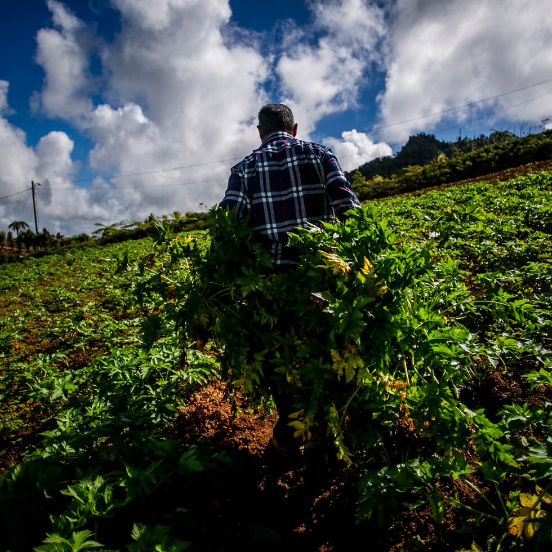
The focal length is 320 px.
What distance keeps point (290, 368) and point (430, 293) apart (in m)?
1.09

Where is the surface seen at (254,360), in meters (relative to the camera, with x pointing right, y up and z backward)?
(-0.13, -0.50, -1.89)

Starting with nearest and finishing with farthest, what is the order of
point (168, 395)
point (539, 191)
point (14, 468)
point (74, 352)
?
point (14, 468) → point (168, 395) → point (74, 352) → point (539, 191)

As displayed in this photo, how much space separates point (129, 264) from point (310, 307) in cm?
129

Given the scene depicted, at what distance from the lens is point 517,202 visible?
7.95 metres

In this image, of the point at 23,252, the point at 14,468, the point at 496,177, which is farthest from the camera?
the point at 23,252

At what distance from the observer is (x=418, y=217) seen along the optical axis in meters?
8.78

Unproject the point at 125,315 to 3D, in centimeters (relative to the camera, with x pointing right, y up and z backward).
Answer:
(-285, -75, -603)

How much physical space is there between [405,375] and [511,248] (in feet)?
11.6

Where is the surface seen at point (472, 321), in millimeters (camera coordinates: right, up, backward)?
(1502, -350, -2436)

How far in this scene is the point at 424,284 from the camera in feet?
5.66

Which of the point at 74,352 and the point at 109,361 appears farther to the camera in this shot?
the point at 74,352

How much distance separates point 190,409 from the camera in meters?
2.84

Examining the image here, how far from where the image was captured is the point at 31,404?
330 centimetres

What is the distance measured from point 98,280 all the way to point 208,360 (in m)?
8.83

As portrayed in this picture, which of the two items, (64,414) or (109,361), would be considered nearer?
(64,414)

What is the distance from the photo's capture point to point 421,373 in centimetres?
177

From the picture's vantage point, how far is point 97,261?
15578 mm

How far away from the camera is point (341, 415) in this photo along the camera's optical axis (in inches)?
64.9

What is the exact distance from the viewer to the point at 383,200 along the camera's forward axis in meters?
19.6

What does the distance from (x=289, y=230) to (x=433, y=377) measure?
1.16 meters

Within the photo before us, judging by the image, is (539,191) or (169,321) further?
(539,191)

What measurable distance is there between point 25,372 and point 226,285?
257 centimetres
